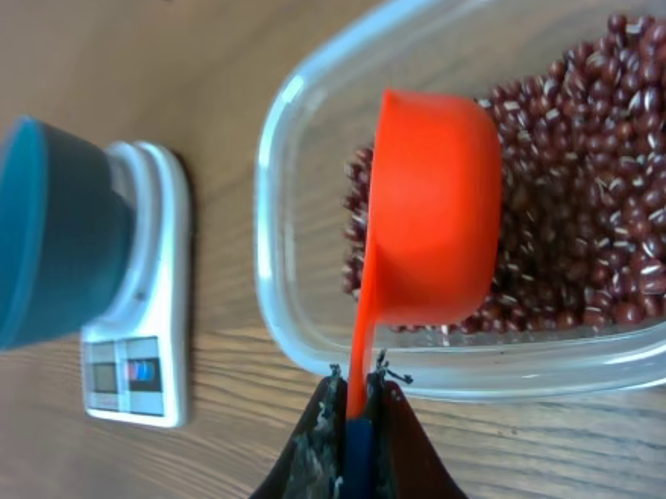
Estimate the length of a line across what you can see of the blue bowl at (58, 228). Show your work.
True size ≈ 13.9 cm
Edges: (43, 341), (69, 135)
Apparent size = √((69 - 43)² + (341 - 135)²) = 208 px
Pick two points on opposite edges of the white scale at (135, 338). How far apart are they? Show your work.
True size ≈ 21.0 cm
Edges: (134, 422), (137, 143)
Apparent size = √((137 - 134)² + (422 - 143)²) = 279 px
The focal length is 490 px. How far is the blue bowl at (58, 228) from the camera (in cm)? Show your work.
Depth = focal length · true size / apparent size = 490 · 13.9 / 208 = 32.7 cm
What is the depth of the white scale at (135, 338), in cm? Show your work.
Depth = focal length · true size / apparent size = 490 · 21.0 / 279 = 36.9 cm
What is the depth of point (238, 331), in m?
0.314
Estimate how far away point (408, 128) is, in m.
0.111
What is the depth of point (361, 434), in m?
0.071
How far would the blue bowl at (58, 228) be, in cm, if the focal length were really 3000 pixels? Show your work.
Depth = focal length · true size / apparent size = 3000 · 13.9 / 208 = 200.5 cm
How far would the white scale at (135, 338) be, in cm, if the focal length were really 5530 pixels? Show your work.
Depth = focal length · true size / apparent size = 5530 · 21.0 / 279 = 416.2 cm
